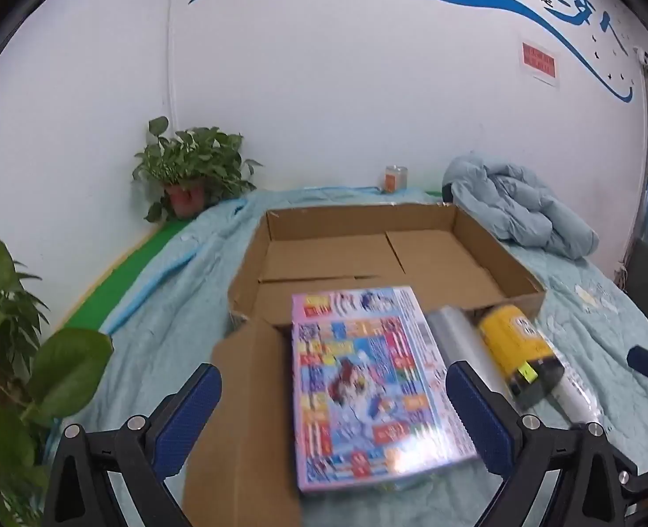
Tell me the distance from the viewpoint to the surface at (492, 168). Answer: 69.4 centimeters.
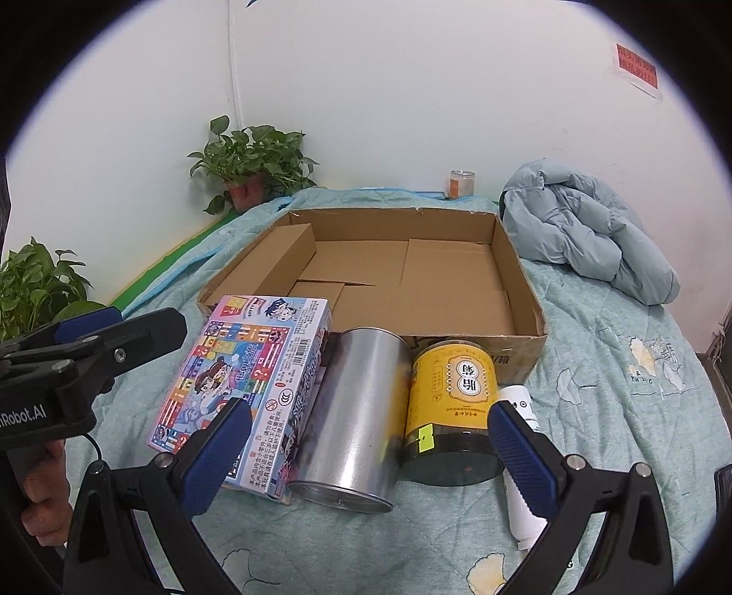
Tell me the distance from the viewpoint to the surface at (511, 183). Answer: 56.9 centimeters.
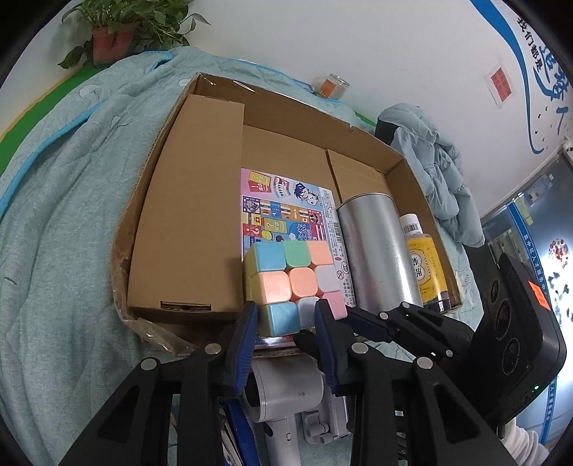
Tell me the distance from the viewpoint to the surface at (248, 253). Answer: 14.0 centimeters.
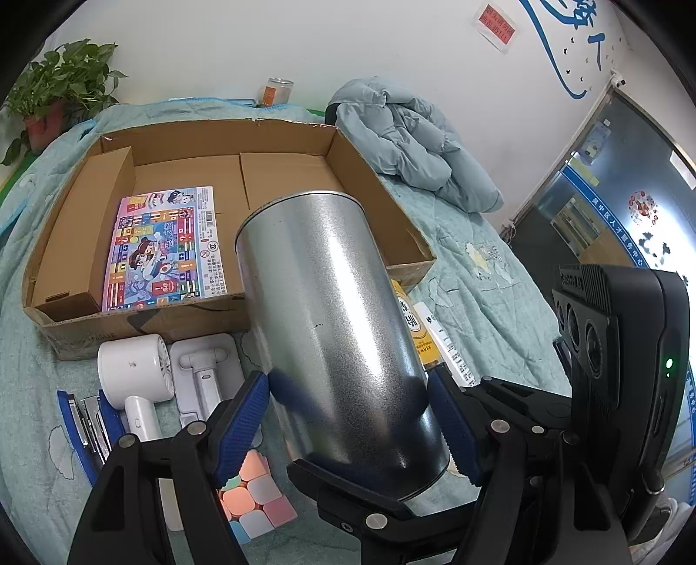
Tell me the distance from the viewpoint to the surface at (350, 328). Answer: 11.2 centimeters.
